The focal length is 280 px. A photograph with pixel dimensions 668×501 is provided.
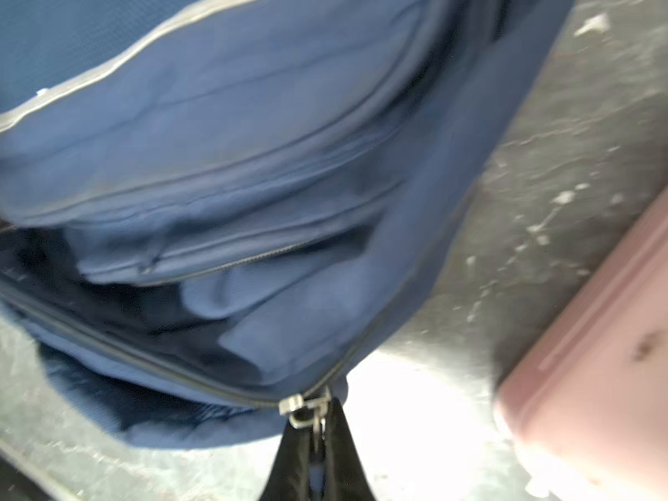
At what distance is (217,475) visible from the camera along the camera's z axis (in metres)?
0.180

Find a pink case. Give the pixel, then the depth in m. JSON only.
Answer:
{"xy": [636, 347], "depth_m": 0.108}

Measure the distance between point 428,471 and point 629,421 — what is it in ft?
0.292

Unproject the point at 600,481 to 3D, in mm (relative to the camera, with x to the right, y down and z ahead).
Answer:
(98, 80, 110)

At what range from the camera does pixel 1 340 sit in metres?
0.226

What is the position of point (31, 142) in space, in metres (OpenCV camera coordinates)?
(-0.124, -0.042, 0.108)

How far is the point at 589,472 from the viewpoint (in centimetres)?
11.1

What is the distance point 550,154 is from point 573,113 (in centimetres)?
1.9

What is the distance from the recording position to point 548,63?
138mm

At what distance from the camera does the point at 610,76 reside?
134 mm

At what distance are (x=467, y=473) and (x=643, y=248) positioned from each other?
12.5cm

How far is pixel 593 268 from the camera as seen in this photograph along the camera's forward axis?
13.6 cm

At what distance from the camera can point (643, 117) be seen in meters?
0.131

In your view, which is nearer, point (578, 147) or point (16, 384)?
point (578, 147)

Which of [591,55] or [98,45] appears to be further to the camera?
[591,55]

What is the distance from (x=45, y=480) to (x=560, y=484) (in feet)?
1.163

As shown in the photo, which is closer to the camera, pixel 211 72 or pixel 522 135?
pixel 211 72

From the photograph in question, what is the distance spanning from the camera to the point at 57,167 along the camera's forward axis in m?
0.108
